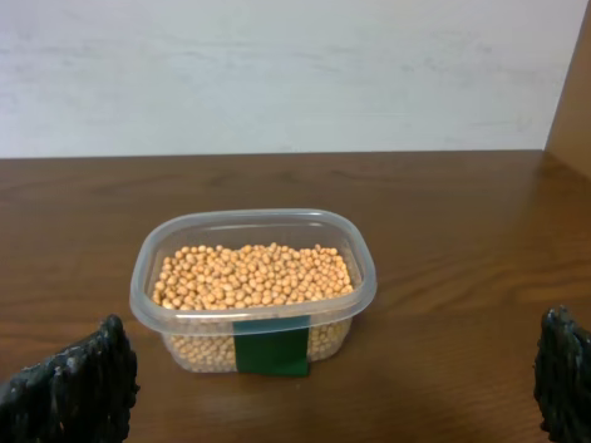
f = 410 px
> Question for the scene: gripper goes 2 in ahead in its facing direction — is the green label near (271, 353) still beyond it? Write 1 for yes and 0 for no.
1
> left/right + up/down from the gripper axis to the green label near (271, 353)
0.037 m to the left, 0.118 m down.
